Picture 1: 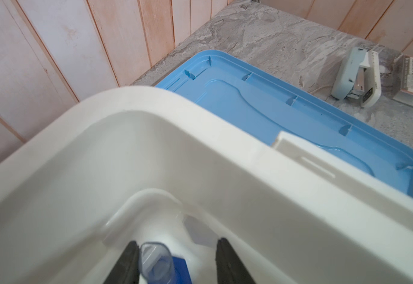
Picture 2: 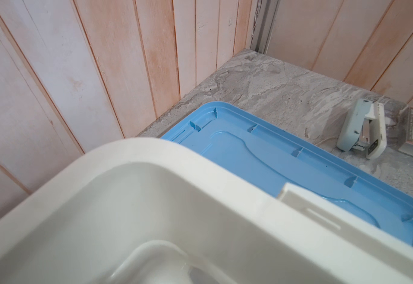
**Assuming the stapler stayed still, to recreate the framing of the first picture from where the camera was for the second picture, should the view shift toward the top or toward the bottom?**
toward the bottom

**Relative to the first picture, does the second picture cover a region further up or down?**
up

